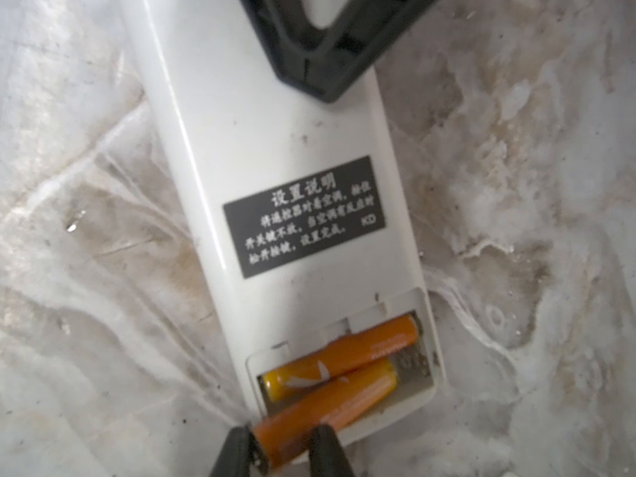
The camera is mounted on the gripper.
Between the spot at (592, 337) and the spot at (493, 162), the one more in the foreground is the spot at (493, 162).
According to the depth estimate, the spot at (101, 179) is 3.8 inches from the camera.
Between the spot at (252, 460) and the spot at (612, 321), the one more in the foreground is the spot at (252, 460).
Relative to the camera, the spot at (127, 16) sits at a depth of 3.1 inches.
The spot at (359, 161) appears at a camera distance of 3.7 inches.
